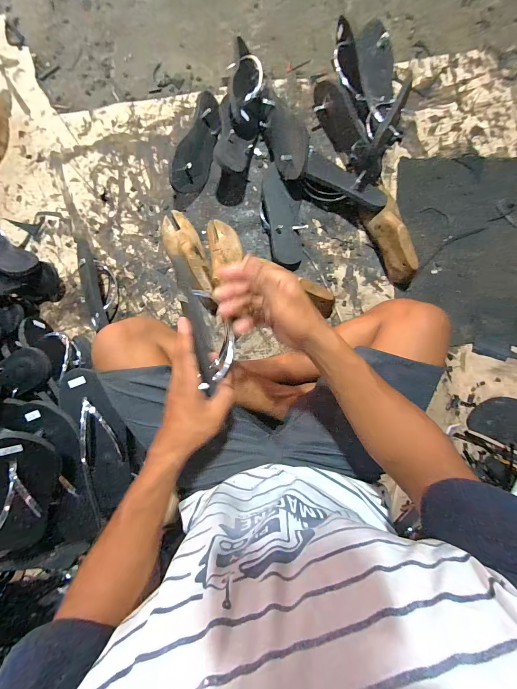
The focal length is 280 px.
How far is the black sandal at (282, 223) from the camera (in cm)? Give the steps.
Edge pixels: (273, 163), (280, 265)
Physical span: about 23.6 cm
Span in pixels = sqrt((280 - 273)^2 + (265 - 163)^2) = 102 px
Distance from the camera = focal length * physical span / span in pixels = 280 * 23.6 / 102 = 64.8 cm
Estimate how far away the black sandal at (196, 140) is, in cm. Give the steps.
Edge pixels: (209, 91), (183, 195)
Physical span: about 24.2 cm
Span in pixels = sqrt((209 - 183)^2 + (195 - 91)^2) = 107 px
Distance from the camera = focal length * physical span / span in pixels = 280 * 24.2 / 107 = 63.3 cm
